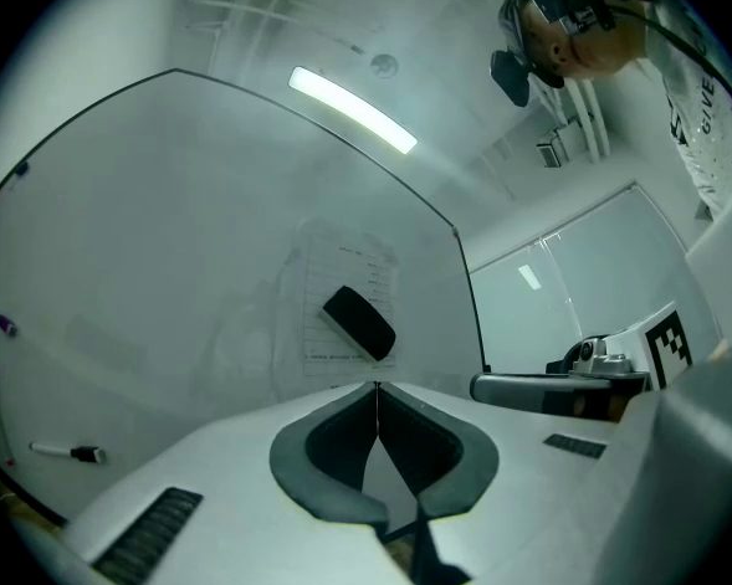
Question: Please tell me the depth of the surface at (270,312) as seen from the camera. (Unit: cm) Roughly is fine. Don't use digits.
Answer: Twenty-three centimetres

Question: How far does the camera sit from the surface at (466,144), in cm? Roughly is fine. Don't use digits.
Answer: One hundred seventy-three centimetres

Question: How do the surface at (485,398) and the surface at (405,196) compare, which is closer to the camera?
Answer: The surface at (485,398)

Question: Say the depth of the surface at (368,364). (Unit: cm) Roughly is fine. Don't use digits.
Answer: Twenty-eight centimetres

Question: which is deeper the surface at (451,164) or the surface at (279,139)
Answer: The surface at (451,164)

